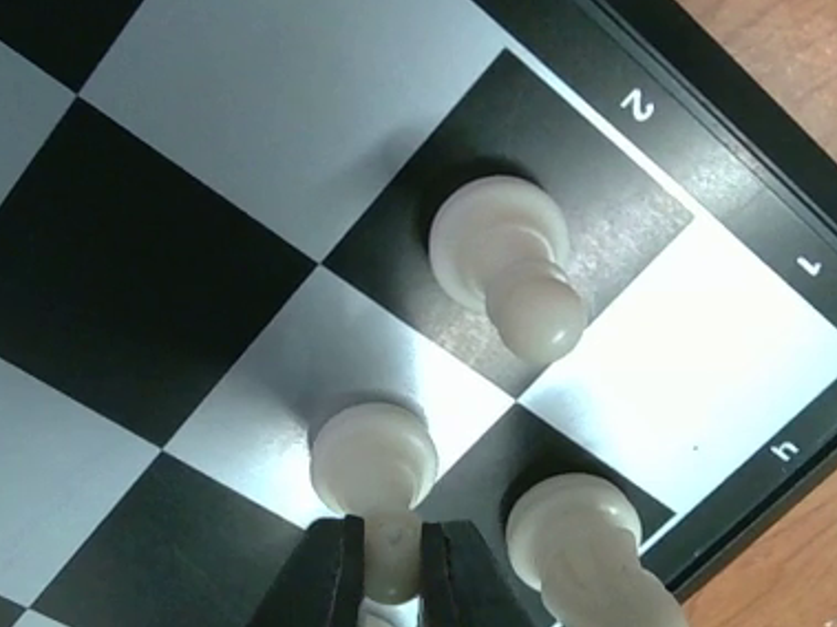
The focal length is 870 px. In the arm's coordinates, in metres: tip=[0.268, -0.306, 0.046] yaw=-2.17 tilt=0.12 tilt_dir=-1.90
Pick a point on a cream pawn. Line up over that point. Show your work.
Cream pawn: pixel (372, 455)
Spot straight below the gripper: (393, 574)
Offset right in the image ≈ -0.001 m
Offset up in the image ≈ 0.007 m
Image right, in the arm's axes = (cos(yaw), sin(yaw)) = (cos(-2.17), sin(-2.17)) = (-0.564, -0.826)
Image up, in the arm's axes = (-sin(yaw), cos(yaw)) = (0.826, -0.564)
Move = offset right * image right + offset up * image up = -0.001 * (-0.564, -0.826) + 0.007 * (0.826, -0.564) = (0.006, -0.003) m
Goal = tip + move = (0.268, -0.306) + (0.006, -0.003) = (0.274, -0.309) m
Distance to move = sqrt(0.006^2 + (-0.003)^2) = 0.007 m
Lined up before the move (within 0.02 m)? 0.007 < 0.02, so yes
